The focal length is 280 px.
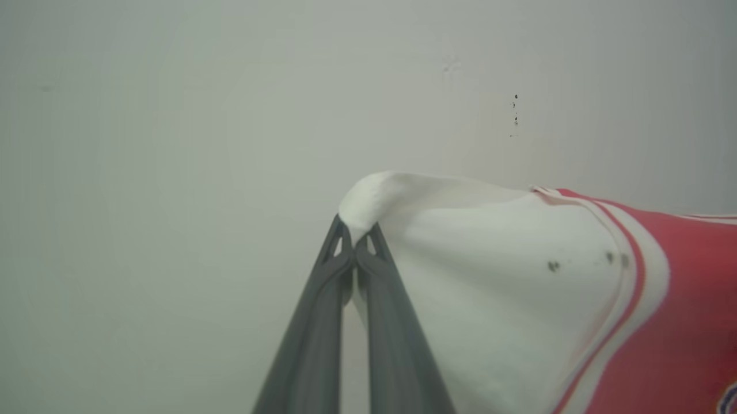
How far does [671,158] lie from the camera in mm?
351

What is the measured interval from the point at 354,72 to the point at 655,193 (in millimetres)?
417

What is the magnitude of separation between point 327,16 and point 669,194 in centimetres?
49.3

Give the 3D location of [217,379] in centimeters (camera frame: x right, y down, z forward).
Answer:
(-18.1, 22.0, 33.6)

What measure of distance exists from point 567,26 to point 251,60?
390 millimetres

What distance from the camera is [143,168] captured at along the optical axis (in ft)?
1.06

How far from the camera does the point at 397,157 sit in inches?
13.23

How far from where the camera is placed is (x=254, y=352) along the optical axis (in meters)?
0.34

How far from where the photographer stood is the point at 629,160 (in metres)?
0.35

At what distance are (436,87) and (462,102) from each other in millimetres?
36

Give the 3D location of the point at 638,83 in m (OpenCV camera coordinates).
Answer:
(0.352, -0.151, 0.347)

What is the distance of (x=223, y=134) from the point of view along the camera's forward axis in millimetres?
325

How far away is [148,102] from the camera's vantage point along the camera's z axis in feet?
1.05

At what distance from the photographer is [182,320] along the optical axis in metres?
0.33
